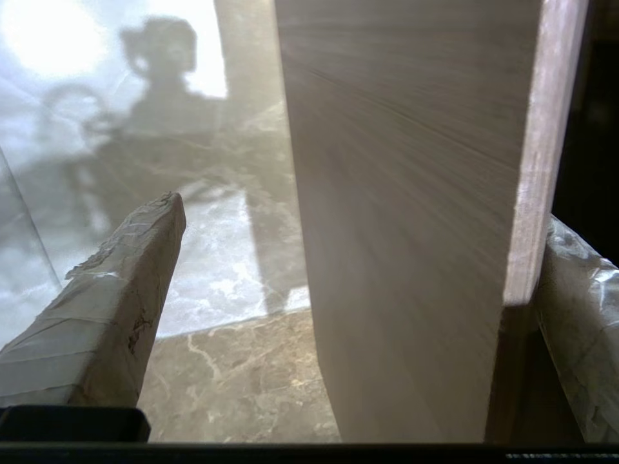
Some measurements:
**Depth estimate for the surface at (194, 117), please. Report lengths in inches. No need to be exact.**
About 17 in from the camera.

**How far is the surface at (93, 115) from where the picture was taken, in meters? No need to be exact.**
Roughly 0.41 m.

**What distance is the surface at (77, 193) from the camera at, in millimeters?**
Maybe 442 mm.

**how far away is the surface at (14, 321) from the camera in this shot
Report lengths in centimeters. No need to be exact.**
Depth: 50 cm.

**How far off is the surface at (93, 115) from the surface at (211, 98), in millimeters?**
Somewhere around 117 mm.

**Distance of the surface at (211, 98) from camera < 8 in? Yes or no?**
no

